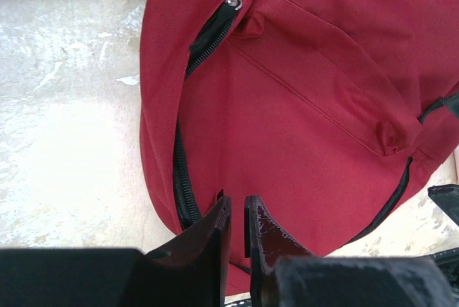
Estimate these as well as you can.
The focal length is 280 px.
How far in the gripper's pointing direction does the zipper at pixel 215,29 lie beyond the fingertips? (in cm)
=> roughly 9.4 centimeters
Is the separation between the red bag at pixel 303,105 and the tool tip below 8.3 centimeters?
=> no
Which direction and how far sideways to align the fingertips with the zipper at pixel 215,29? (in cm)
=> left 1.8 centimeters
